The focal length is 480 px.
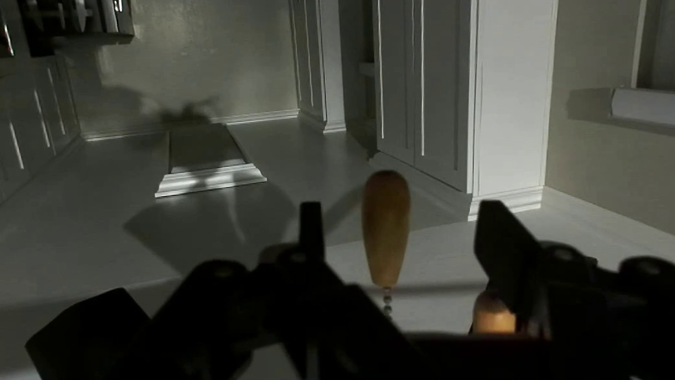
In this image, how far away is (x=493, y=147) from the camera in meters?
1.84

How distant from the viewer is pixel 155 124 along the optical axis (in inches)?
151.07

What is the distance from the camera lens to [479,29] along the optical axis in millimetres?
1716

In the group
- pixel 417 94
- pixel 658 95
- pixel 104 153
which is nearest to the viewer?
pixel 658 95

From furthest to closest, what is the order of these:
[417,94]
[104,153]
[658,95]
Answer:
[104,153]
[417,94]
[658,95]

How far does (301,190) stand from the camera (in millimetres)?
2134

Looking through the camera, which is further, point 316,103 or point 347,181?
point 316,103

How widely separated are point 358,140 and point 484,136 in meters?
1.42

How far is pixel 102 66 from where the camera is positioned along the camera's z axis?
142.57 inches

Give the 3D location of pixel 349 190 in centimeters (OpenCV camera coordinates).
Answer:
(5.0, 0.4, 209.8)

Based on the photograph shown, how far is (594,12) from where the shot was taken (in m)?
1.63

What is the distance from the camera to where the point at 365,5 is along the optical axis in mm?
3442

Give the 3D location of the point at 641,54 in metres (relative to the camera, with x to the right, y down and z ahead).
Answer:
(0.941, -0.422, 1.511)

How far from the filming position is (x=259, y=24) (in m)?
4.01

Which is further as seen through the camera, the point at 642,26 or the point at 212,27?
the point at 212,27

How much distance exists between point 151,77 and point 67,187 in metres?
1.68

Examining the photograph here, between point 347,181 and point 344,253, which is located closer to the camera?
point 344,253

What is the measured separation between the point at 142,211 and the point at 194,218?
0.26 metres

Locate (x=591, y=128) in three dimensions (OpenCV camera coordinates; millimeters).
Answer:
(889, -218, 1708)

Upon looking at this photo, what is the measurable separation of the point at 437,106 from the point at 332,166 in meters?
0.72

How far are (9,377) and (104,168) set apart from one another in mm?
1926

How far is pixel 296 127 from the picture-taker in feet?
12.33

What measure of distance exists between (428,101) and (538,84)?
44.3cm
